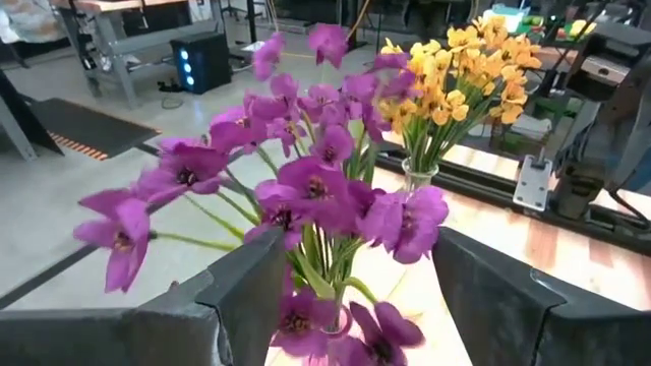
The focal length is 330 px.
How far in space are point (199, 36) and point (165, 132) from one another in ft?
3.644

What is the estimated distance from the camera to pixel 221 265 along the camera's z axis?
0.253ft

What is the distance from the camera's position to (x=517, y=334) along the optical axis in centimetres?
6.6

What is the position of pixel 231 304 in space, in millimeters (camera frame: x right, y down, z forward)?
(-19, 23, 64)

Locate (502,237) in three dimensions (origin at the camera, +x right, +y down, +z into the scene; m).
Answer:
(0.283, 0.083, 0.533)

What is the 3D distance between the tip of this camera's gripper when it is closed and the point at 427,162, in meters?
0.351

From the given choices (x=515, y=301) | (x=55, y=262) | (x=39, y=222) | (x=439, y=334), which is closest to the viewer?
(x=515, y=301)

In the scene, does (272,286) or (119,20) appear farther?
(119,20)

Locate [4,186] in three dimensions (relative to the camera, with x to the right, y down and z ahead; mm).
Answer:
(-1977, 3, 1991)

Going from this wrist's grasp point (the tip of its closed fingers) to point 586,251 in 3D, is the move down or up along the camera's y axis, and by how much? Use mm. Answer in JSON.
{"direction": "down", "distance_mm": 83}

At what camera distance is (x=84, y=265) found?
1518 mm

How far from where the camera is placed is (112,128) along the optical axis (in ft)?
8.625

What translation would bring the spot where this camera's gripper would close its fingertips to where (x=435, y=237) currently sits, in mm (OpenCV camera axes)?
(24, -3, -5)

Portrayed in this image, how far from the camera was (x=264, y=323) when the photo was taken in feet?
0.275

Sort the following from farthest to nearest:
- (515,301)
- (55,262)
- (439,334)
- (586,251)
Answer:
1. (55,262)
2. (586,251)
3. (439,334)
4. (515,301)

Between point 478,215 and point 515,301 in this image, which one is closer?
point 515,301

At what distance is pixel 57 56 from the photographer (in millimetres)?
3982

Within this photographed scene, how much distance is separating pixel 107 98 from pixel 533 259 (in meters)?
3.700

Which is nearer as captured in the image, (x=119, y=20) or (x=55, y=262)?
(x=55, y=262)

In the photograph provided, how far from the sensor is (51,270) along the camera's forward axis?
149.2 centimetres

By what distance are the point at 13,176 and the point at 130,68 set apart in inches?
53.53

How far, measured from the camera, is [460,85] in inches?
13.91

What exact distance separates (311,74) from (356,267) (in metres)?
3.499

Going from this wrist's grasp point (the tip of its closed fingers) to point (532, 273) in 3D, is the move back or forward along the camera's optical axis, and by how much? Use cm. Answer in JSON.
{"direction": "back", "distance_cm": 3.7}

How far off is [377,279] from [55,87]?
411.0 cm

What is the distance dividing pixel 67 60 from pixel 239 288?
5158 mm

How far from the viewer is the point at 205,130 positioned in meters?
2.655
